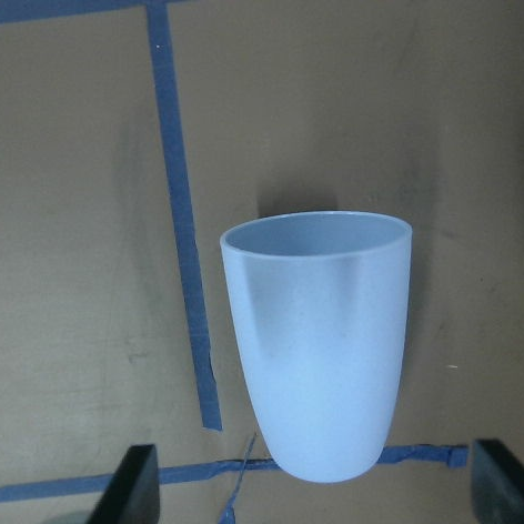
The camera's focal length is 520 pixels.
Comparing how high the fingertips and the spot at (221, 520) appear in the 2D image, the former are higher.
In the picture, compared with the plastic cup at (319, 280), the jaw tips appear lower.
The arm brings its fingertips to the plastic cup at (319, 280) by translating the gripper 0.4 centimeters right, 5.1 centimeters up and 2.9 centimeters forward.
